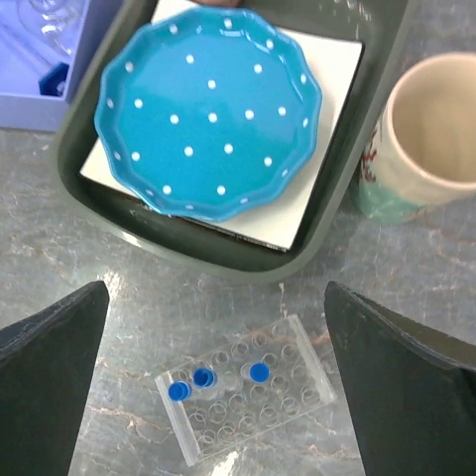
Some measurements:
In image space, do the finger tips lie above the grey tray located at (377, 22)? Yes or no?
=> no
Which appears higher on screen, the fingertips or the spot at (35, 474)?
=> the fingertips
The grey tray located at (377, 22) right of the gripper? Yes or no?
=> yes
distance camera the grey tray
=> 40 cm
